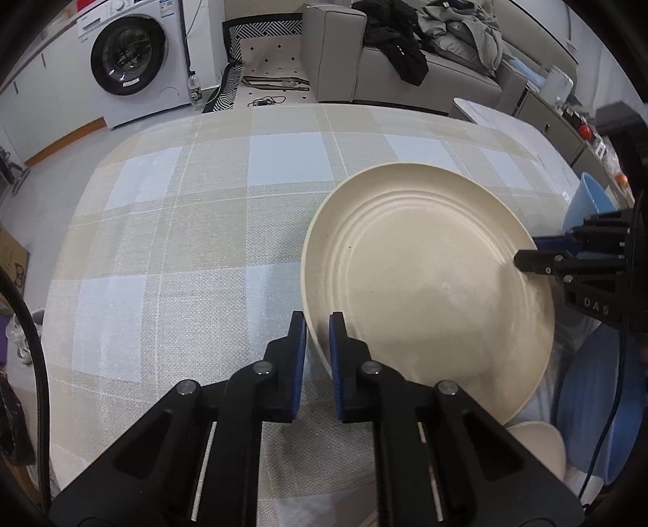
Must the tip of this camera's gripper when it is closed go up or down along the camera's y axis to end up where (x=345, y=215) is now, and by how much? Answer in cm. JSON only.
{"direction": "up", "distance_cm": 6.6}

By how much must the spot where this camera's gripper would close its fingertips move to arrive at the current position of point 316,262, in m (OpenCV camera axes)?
(0.001, -0.031, 0.035)

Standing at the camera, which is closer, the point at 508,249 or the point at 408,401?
the point at 408,401

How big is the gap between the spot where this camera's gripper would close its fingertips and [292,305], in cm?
3.6

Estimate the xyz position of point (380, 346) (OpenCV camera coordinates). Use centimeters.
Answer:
(4.4, 6.0, 15.3)

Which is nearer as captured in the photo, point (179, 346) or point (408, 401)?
point (408, 401)

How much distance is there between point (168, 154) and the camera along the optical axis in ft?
0.78

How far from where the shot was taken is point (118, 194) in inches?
8.00

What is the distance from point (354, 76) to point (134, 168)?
1.44 meters

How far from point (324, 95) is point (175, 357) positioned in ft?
5.29

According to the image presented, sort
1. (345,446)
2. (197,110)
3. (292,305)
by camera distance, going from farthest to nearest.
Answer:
(197,110)
(292,305)
(345,446)

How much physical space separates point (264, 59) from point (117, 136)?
1.44 metres

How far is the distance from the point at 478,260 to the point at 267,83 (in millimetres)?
1932

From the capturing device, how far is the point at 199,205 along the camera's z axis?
20.0 centimetres

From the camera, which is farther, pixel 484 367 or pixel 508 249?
pixel 508 249

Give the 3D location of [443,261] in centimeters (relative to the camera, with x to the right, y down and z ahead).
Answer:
(10.8, 0.4, 18.9)

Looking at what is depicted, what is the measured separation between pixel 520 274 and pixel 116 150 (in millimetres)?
518

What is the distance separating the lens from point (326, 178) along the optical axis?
227 millimetres

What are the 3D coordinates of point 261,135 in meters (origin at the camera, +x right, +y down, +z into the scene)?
(-0.062, -0.139, 0.257)

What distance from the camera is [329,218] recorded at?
178 mm

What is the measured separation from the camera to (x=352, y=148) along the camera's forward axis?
0.26 meters

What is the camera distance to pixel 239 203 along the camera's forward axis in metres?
0.20

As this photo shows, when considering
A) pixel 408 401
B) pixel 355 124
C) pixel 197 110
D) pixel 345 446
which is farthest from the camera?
pixel 197 110

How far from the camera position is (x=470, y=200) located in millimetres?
208

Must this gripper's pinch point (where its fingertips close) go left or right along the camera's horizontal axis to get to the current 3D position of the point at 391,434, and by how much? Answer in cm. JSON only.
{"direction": "right", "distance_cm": 2.0}

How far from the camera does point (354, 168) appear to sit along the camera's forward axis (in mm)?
238

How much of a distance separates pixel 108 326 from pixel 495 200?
1.203 ft
